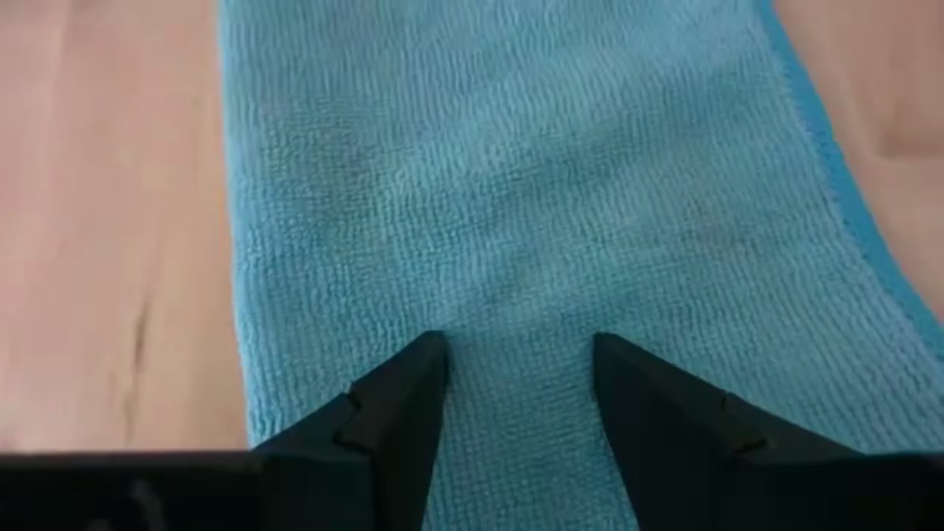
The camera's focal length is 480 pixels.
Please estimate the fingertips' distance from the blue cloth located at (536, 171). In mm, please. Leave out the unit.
42
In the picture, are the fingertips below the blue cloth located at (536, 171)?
yes
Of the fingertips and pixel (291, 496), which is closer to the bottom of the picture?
pixel (291, 496)
